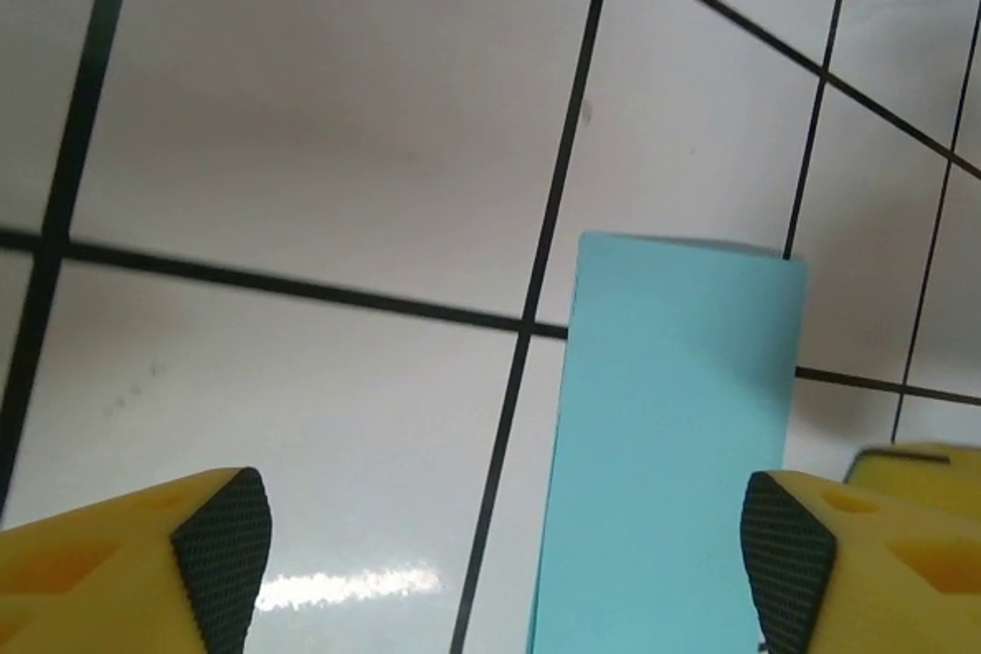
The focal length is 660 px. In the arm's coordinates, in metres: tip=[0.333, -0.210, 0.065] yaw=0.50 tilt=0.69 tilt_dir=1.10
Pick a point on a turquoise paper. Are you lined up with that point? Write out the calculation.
Turquoise paper: at (684, 331)
Spot straight below the gripper: (356, 401)
Error right in the picture ≈ 0.102 m
Error up in the picture ≈ 0.005 m
Picture right, in the arm's axes = (cos(yaw), sin(yaw)) = (cos(0.50), sin(0.50)) = (0.878, 0.479)
Picture up, in the arm's axes = (-sin(yaw), cos(yaw)) = (-0.479, 0.878)
Move = error right × picture right + error up × picture up = 0.102 × (0.878, 0.479) + 0.005 × (-0.479, 0.878) = (0.087, 0.053) m
Target = tip + move = (0.333, -0.210) + (0.087, 0.053) = (0.420, -0.157) m
Length of the move = √(0.087² + 0.053²) = 0.102 m
Lined up (within 0.02 m)? 0.102 ≥ 0.02, so no
